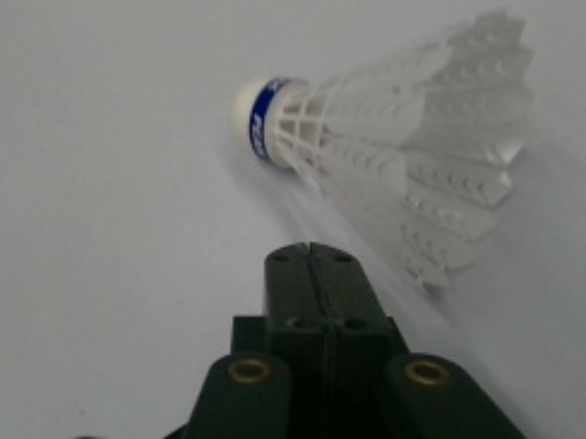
the shuttlecock at 395,128 vs the spot at 20,435 farther: spot at 20,435
the spot at 178,313 distance to camera (metres): 0.150
distance from camera to the spot at 195,61 (metres): 0.198
